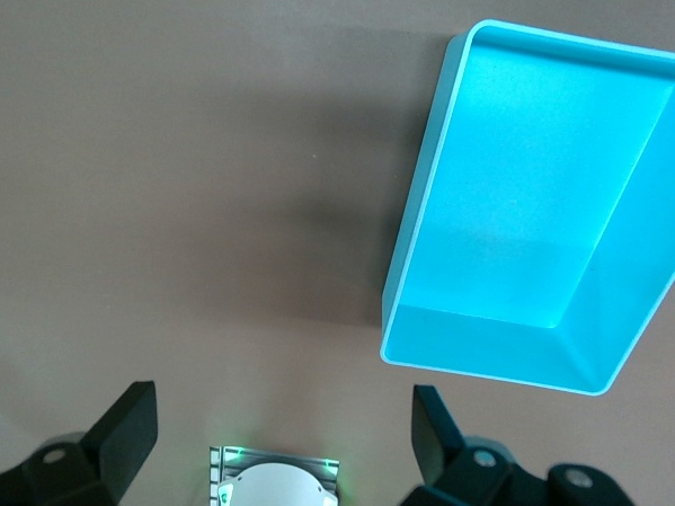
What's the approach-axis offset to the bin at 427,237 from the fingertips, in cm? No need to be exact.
33 cm.
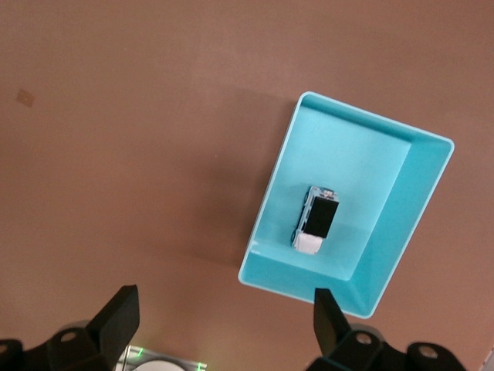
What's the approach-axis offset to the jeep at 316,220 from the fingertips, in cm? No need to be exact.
35 cm.
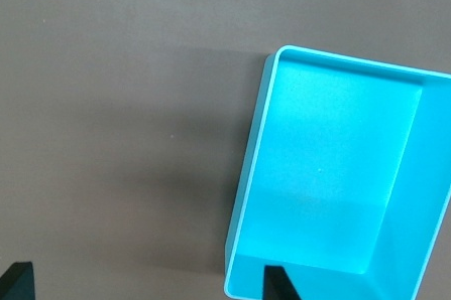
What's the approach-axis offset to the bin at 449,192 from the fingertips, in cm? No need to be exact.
28 cm.
